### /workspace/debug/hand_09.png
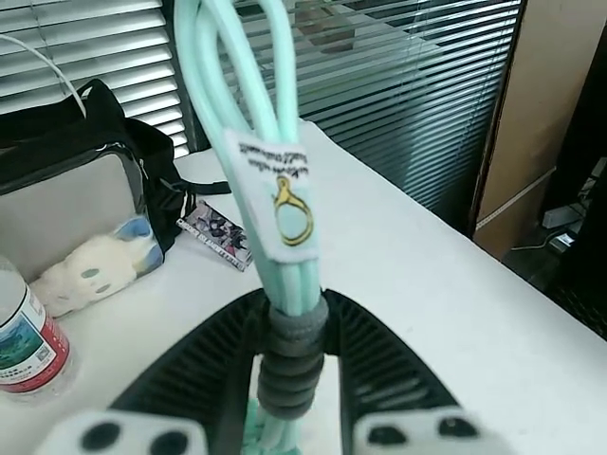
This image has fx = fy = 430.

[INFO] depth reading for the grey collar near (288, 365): 122 millimetres
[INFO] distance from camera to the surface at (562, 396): 413 millimetres
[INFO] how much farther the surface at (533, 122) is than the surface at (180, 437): 1017 millimetres
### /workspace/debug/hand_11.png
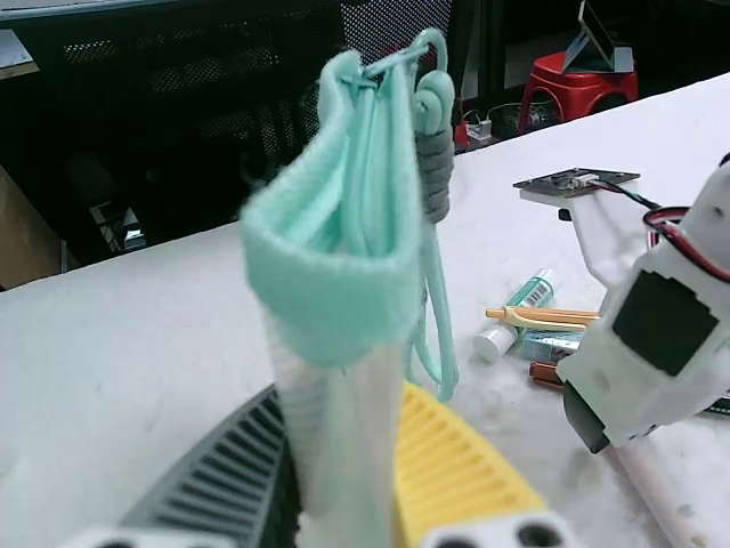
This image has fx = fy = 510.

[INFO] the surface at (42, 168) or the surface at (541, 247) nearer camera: The surface at (541, 247)
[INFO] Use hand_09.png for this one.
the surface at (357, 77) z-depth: 802 millimetres
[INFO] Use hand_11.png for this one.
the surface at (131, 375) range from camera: 337 millimetres
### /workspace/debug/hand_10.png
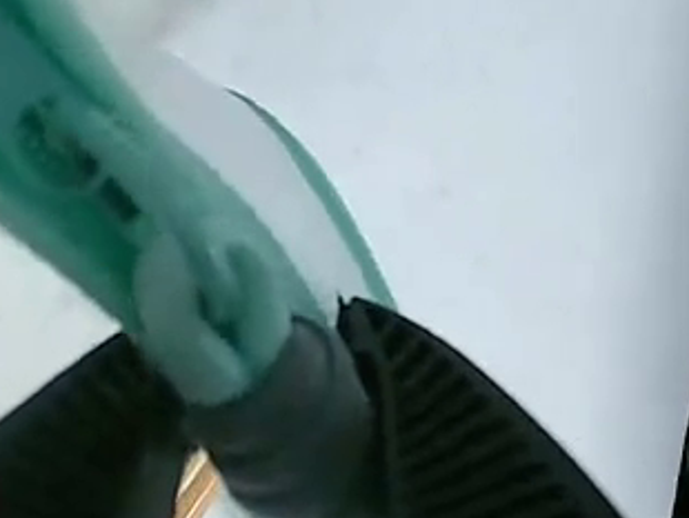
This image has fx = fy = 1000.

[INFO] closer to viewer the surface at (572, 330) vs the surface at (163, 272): The surface at (163, 272)
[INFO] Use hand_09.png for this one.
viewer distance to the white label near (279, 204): 110 millimetres
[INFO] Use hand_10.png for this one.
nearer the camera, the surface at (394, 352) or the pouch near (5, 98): The pouch near (5, 98)
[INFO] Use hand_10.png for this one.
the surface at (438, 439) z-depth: 108 millimetres
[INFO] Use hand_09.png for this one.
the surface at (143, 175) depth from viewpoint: 426 millimetres
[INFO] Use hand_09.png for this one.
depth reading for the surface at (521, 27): 857 millimetres
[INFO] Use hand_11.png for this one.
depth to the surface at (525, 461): 260 millimetres
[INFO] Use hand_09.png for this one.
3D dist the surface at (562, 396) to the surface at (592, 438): 41 millimetres
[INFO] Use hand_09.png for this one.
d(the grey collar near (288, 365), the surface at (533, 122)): 1163 millimetres
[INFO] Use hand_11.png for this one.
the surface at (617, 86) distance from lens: 1509 millimetres
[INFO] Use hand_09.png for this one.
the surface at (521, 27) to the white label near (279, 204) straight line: 945 millimetres
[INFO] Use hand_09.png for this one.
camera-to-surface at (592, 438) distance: 386 millimetres
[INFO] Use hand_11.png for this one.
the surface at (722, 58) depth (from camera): 1357 millimetres
